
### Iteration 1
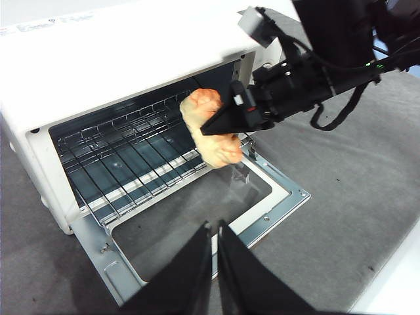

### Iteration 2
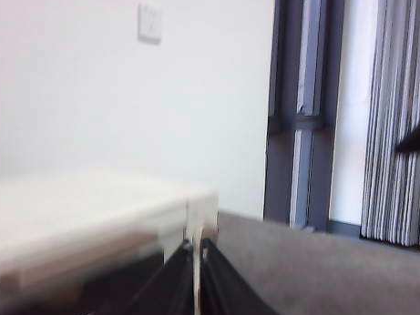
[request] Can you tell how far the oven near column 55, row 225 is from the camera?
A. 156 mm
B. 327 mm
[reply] B
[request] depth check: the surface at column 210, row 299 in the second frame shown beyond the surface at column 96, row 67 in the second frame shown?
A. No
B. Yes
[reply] A
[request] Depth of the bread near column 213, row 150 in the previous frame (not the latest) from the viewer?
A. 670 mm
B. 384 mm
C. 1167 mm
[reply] B
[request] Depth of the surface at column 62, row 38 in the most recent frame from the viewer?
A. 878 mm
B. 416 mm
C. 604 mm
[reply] A
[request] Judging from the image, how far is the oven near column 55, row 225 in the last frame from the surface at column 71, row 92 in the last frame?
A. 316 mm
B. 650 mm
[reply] B
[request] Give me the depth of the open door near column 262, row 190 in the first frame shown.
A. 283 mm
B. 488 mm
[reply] B
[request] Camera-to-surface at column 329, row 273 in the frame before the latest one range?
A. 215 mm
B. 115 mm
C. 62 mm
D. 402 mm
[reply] D
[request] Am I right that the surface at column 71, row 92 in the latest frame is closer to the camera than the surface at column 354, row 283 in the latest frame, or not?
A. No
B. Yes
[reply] A
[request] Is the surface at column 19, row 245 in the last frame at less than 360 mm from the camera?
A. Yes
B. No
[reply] A
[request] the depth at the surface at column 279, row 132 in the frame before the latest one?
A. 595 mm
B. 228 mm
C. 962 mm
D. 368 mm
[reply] A
